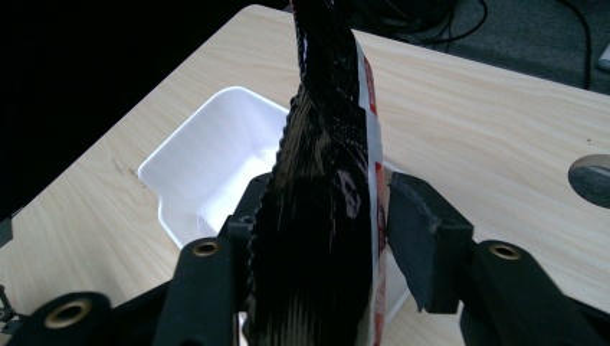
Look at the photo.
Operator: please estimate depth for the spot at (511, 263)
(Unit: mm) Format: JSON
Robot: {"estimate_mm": 62}
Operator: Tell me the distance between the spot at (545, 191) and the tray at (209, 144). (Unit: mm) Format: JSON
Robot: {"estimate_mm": 300}
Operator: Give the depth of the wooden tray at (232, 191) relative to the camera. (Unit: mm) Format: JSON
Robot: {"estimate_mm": null}
